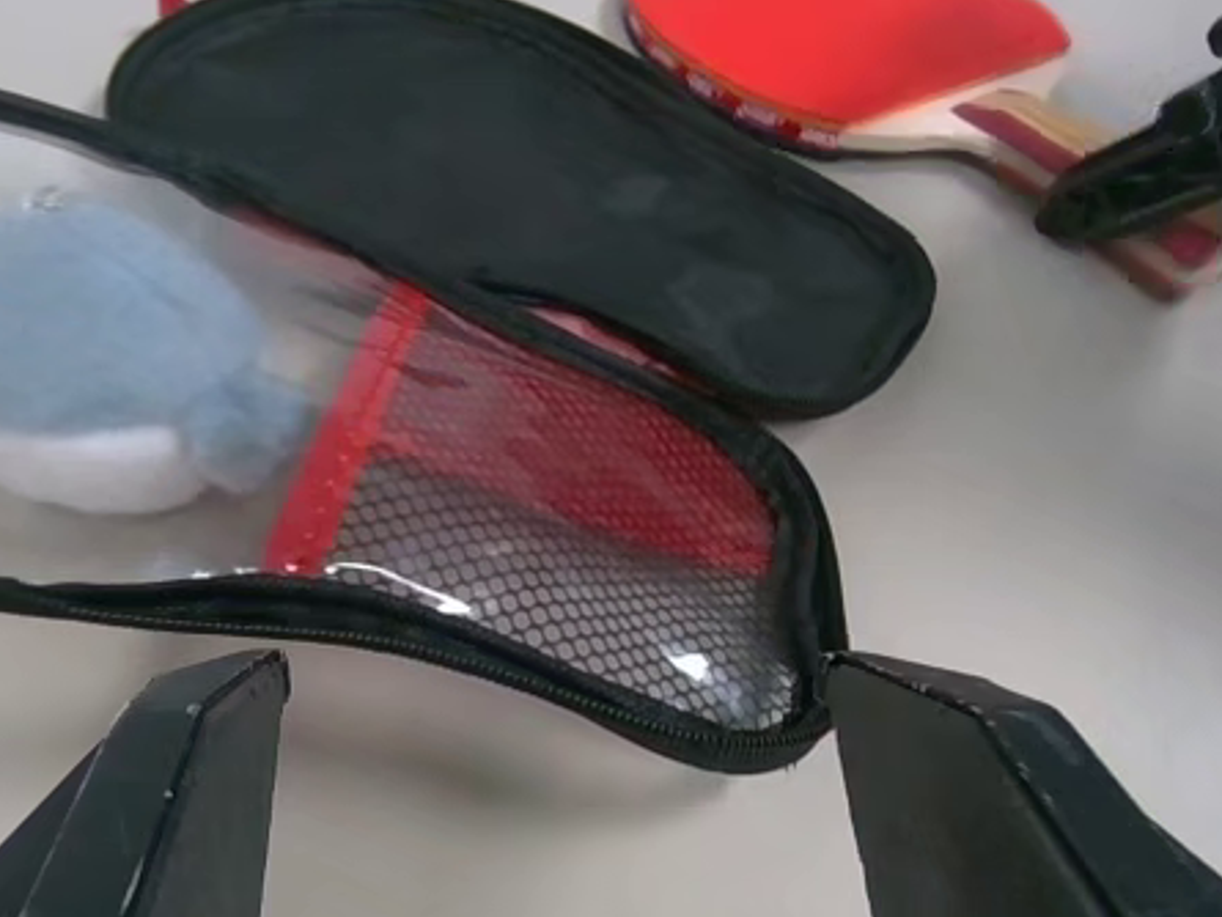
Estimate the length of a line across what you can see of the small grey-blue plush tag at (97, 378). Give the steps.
Real span: about 6.4 cm
Edge pixels: (24, 496), (183, 242)
Span in the image = sqrt((183 - 24)^2 + (496 - 242)^2) = 300 px
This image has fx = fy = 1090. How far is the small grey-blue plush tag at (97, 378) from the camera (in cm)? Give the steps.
Depth = focal length * real span / span in the image = 1090 * 6.4 / 300 = 23.3 cm
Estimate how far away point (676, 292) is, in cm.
30.0
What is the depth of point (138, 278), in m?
0.222
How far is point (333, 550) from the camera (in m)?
0.195
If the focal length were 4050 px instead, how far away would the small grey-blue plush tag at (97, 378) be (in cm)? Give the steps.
Depth = focal length * real span / span in the image = 4050 * 6.4 / 300 = 86.4 cm
